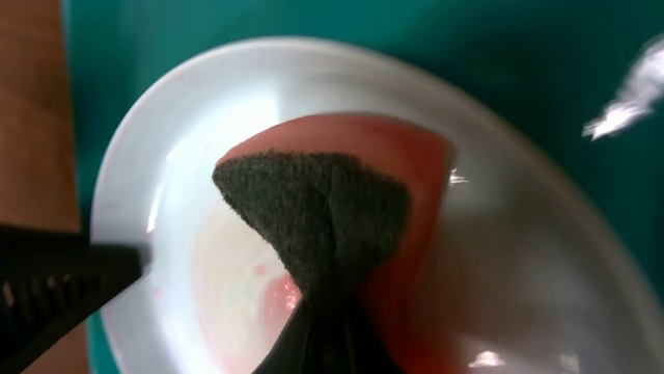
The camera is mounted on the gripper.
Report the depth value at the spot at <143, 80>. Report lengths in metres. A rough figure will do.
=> 0.14
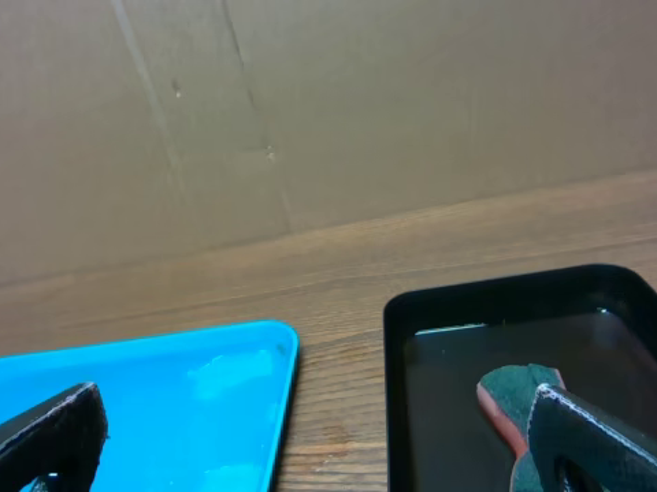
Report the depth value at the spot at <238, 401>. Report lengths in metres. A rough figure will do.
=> 0.36
